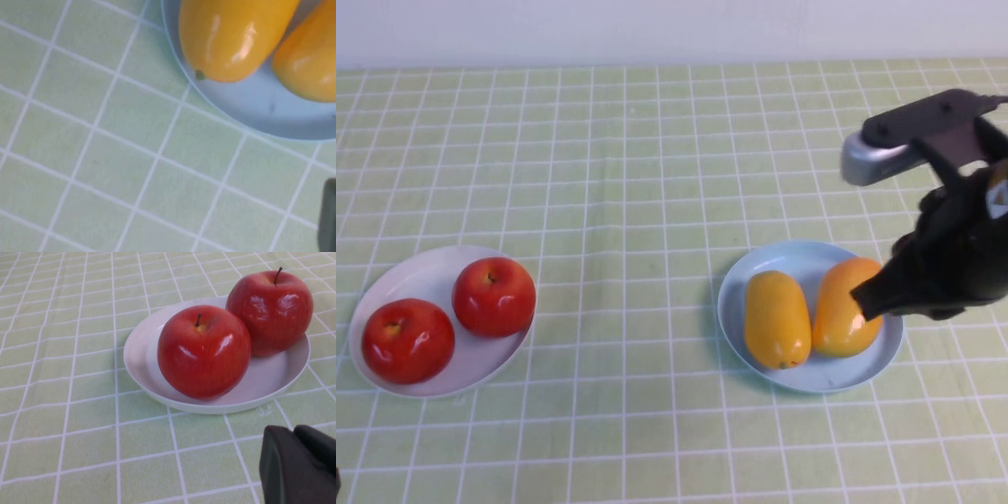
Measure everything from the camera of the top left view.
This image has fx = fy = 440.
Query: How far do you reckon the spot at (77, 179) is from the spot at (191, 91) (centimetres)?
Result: I'd say 10.1 centimetres.
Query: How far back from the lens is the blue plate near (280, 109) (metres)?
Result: Approximately 0.307 metres.
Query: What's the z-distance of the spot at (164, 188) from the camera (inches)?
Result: 12.3 inches from the camera.
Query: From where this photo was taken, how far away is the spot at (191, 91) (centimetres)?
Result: Roughly 30.9 centimetres from the viewpoint.
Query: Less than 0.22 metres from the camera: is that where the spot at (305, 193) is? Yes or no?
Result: No
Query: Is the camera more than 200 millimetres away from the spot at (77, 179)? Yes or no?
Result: Yes
